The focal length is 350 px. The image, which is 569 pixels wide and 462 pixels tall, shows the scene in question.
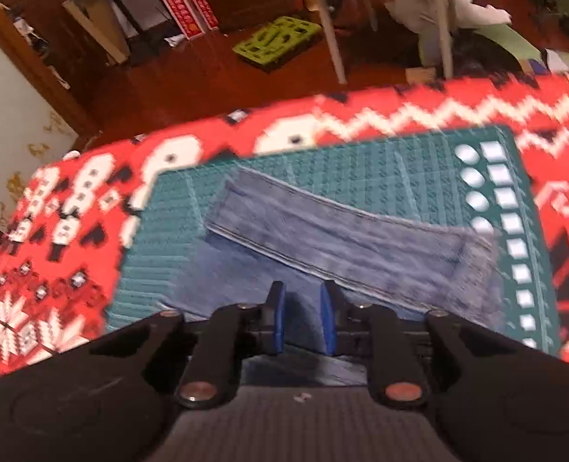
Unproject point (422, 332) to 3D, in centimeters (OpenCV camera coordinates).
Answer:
(3.4, 2.6, 7.9)

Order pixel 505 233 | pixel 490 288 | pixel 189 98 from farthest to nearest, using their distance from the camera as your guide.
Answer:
pixel 189 98
pixel 505 233
pixel 490 288

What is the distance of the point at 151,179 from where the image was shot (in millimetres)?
315

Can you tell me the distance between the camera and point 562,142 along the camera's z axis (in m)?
0.176

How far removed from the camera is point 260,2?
1.430m

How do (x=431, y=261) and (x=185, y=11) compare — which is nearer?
(x=431, y=261)

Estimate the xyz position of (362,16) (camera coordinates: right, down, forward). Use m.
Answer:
(0.319, -0.896, 1.240)

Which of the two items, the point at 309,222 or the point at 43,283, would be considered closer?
the point at 309,222

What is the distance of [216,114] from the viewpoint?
1.233 m

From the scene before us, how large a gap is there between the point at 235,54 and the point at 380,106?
4.654 feet

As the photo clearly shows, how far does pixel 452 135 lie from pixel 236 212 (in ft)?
0.504

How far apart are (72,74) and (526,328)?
2.518 meters

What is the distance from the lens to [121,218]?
0.996 feet

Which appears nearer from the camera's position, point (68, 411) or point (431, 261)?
point (68, 411)

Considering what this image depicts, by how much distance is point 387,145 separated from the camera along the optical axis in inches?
9.10

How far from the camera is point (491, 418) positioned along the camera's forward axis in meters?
0.044

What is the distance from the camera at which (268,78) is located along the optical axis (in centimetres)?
122.3

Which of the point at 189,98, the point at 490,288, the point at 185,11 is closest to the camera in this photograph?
the point at 490,288

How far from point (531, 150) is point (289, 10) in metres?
1.602

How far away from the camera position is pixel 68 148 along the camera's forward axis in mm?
1505

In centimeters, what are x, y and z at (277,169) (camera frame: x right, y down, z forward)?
(-0.5, -4.6, 25.9)

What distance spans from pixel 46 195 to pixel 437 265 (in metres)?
0.477

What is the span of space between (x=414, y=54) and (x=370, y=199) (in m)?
1.052
